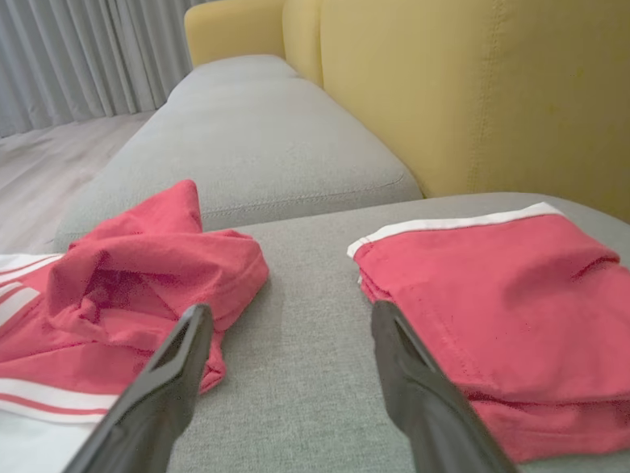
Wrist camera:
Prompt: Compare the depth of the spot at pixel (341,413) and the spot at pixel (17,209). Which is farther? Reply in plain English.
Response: That's the spot at pixel (17,209).

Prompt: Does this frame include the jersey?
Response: Yep

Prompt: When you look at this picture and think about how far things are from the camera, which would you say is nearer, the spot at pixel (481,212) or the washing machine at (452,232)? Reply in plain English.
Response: This photo doesn't show any washing machine.

